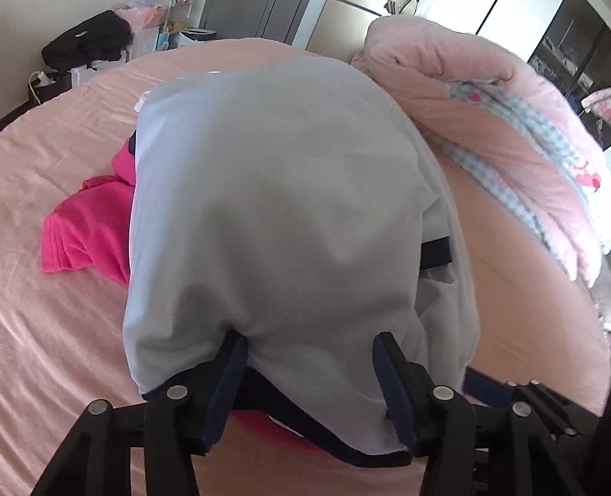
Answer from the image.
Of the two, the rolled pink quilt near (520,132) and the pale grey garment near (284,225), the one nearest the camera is the pale grey garment.
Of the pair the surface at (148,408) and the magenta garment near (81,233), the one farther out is the magenta garment near (81,233).
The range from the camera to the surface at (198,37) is 55 inches.
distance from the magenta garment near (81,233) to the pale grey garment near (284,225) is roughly 6 inches
